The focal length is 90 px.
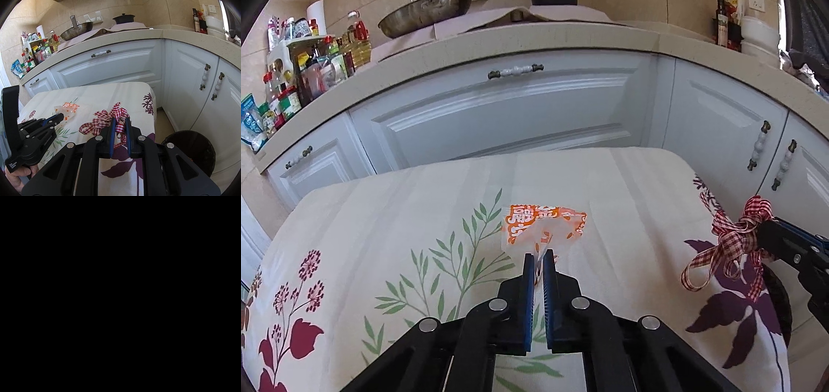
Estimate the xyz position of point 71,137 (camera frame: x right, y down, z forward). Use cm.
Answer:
(-11.6, 9.5, 18.2)

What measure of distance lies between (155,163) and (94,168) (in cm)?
3.9

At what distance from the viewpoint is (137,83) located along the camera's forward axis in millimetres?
312

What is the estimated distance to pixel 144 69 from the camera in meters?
0.614

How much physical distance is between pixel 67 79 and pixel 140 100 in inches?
22.06

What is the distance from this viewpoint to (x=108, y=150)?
0.213 feet

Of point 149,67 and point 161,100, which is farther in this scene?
point 161,100

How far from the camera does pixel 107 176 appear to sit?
111mm

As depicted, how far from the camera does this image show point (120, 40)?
458mm

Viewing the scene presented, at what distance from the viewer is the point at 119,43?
477 millimetres

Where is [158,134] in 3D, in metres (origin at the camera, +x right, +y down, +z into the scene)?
(0.336, 0.327, 0.731)

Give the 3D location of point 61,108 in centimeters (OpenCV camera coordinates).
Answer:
(-14.0, 2.7, 18.4)

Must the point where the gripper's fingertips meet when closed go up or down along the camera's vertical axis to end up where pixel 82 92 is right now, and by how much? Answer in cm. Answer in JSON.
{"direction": "up", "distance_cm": 5.6}

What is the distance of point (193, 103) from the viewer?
38.3 cm

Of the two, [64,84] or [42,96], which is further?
[64,84]

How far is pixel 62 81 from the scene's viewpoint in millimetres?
581

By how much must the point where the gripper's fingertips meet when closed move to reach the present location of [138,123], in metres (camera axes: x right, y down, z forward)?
(0.036, 0.019, 0.058)

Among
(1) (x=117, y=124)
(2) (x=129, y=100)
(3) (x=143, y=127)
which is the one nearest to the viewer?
(1) (x=117, y=124)

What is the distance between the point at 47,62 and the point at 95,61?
34.7cm

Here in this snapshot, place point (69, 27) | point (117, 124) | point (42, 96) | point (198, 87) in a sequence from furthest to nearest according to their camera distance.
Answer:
point (69, 27)
point (42, 96)
point (198, 87)
point (117, 124)

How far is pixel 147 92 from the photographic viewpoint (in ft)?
0.859

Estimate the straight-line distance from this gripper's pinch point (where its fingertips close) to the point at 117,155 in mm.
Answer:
68

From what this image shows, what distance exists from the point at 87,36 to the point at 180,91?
0.691 meters

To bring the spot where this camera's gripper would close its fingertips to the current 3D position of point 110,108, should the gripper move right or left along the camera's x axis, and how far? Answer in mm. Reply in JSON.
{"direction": "left", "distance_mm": 27}

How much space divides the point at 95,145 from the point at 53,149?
0.192 meters

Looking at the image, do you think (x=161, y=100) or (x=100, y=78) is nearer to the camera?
(x=100, y=78)

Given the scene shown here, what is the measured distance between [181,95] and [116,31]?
0.561 metres
